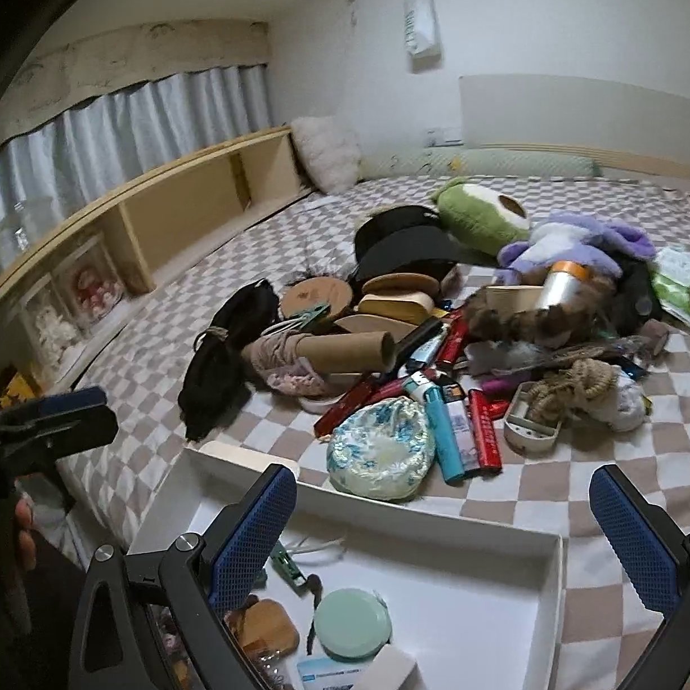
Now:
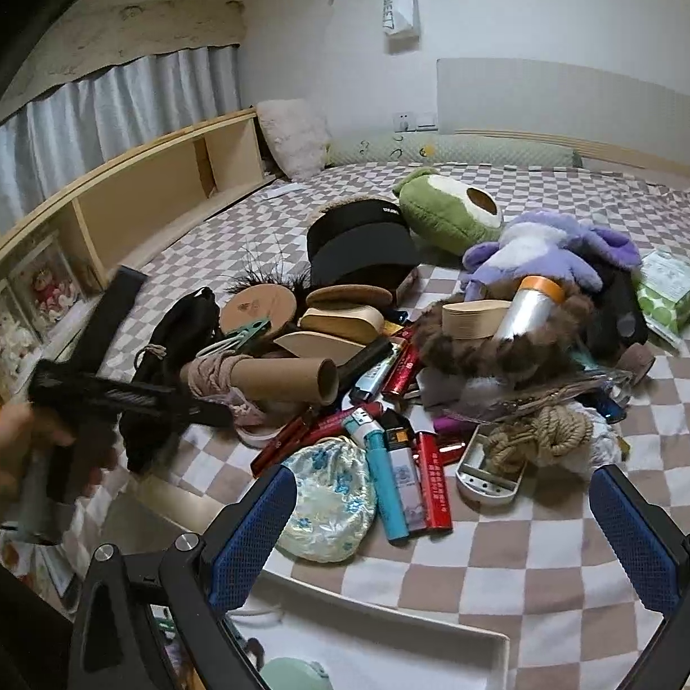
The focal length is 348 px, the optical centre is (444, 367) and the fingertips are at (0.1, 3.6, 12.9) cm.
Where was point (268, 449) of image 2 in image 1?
[331, 411]
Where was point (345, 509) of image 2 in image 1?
[408, 452]
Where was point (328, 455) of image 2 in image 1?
[391, 410]
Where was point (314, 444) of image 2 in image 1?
[377, 403]
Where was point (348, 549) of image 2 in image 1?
[411, 485]
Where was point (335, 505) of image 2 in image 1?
[398, 449]
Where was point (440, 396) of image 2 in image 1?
[485, 366]
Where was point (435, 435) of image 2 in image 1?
[484, 393]
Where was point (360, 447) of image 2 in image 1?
[419, 402]
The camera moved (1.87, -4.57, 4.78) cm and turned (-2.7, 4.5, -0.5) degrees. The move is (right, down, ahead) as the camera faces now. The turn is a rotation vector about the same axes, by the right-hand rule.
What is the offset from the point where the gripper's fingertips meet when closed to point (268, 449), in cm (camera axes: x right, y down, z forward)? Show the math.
Match in image 1: (331, 411)
Lens distortion: too large to triangulate
Depth ~ 27.1 cm
Right of the camera ~ -15.5 cm
Down from the camera ~ 7.1 cm
Offset = (right, down, depth) - fingertips = (-15.5, 7.1, 27.1) - (0.1, 3.6, 12.9) = (-15.6, 3.5, 14.2) cm
Between the fingers? no
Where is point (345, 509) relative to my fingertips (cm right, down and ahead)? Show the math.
Match in image 1: (408, 452)
Lens distortion: too large to triangulate
Depth ~ 22.2 cm
Right of the camera ~ -7.0 cm
Down from the camera ~ 9.9 cm
Offset = (right, down, depth) - fingertips = (-7.0, 9.9, 22.2) - (0.1, 3.6, 12.9) = (-7.1, 6.3, 9.3) cm
Between the fingers? no
